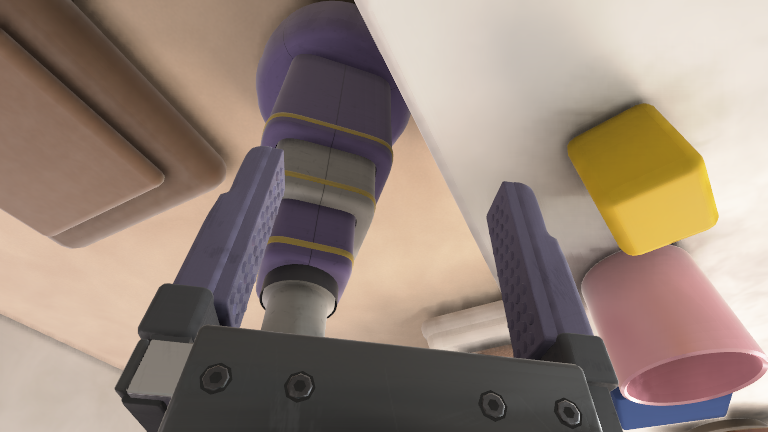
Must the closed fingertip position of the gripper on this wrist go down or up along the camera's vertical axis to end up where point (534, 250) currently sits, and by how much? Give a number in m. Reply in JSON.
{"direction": "down", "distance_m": 0.020}

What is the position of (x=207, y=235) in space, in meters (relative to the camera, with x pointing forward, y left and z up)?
(0.093, 0.041, -0.005)

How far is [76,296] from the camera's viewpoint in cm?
200.5

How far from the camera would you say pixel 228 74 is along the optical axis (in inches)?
46.86

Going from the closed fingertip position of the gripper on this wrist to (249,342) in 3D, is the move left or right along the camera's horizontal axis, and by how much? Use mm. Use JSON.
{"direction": "left", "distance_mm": 25}

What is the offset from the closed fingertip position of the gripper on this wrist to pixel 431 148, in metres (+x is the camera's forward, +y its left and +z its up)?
(0.122, -0.028, 0.033)

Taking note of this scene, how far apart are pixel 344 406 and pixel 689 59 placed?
24.9 centimetres

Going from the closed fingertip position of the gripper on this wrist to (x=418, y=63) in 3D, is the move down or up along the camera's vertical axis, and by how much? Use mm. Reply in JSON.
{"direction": "up", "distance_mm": 70}

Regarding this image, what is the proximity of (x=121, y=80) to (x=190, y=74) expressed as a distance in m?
0.181

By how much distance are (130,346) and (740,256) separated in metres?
2.827

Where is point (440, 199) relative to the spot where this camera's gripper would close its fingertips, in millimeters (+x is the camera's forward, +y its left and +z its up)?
(1411, -217, 54)

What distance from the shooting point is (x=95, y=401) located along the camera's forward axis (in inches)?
94.20

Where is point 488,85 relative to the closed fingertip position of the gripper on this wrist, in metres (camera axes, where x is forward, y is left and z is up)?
(0.089, -0.055, 0.062)

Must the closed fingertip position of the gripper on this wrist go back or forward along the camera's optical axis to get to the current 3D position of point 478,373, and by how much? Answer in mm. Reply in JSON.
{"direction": "back", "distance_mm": 61}

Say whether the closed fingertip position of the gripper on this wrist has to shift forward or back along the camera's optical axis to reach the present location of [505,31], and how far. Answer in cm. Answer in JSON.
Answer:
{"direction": "forward", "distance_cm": 6.9}

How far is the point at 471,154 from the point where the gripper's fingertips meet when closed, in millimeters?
135

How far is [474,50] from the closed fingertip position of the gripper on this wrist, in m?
0.116

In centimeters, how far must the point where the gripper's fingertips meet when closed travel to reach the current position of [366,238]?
157.4

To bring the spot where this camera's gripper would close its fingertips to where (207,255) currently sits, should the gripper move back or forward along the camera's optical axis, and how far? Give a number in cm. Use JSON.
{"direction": "back", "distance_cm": 4.1}

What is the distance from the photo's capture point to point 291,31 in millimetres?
946
